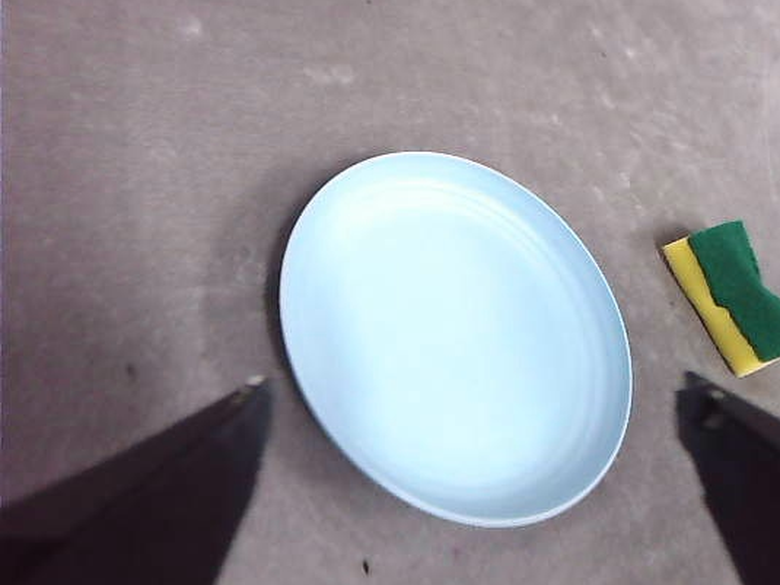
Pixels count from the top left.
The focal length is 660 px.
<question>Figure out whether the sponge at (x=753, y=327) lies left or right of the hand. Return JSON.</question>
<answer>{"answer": "right"}</answer>
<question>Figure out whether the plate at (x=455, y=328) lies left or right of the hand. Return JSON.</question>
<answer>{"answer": "left"}</answer>
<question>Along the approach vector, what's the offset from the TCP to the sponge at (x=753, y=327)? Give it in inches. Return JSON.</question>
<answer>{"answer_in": 11.3}</answer>
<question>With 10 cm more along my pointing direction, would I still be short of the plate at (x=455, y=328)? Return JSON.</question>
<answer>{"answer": true}</answer>
